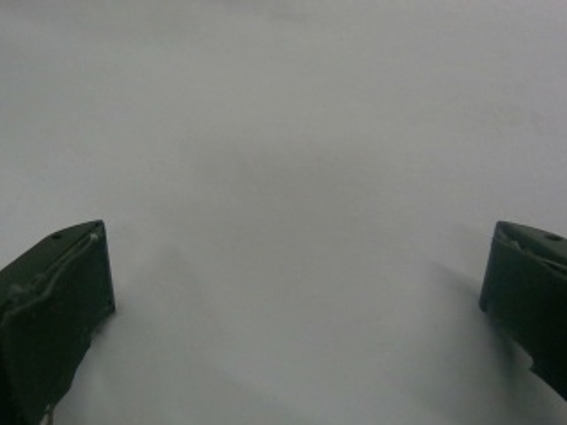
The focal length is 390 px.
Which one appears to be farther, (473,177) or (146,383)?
(473,177)

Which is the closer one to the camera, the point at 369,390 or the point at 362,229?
the point at 369,390

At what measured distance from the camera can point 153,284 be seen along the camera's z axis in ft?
0.33

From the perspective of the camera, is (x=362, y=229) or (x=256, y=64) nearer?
(x=362, y=229)

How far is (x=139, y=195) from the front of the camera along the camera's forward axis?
117mm

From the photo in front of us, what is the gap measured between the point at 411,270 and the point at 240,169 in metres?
0.06

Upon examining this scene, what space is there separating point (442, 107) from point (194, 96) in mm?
94

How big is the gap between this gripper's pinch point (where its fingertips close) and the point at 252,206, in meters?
0.02

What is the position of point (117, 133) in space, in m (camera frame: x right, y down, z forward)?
(-0.059, -0.028, 0.132)

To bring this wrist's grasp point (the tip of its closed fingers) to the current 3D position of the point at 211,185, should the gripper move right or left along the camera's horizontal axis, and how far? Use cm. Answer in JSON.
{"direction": "left", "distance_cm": 2.5}

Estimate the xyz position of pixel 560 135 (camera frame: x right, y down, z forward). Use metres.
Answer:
(0.098, -0.027, 0.141)

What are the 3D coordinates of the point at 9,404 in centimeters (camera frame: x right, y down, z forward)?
(-4.0, 2.8, 5.3)

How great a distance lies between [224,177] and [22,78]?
0.10 metres

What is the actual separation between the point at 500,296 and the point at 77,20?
0.662 feet

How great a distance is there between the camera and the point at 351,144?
134 mm

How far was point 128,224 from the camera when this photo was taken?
10.7cm

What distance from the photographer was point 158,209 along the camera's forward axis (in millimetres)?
115

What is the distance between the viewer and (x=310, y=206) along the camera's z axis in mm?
118

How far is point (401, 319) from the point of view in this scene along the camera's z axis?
0.324 ft

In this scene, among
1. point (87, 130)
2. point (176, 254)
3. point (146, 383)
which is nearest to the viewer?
point (146, 383)

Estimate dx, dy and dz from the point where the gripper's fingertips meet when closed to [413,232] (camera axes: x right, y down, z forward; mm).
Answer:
(35, -3, 1)

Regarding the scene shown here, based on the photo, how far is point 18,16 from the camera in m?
0.17

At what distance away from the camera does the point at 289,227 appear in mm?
113

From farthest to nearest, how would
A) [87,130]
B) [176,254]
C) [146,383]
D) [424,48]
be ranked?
[424,48]
[87,130]
[176,254]
[146,383]

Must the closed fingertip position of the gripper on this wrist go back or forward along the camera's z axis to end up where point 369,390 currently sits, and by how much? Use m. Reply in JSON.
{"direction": "back", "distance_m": 0.025}

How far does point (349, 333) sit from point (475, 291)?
0.114ft

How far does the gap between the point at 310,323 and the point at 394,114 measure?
0.09 m
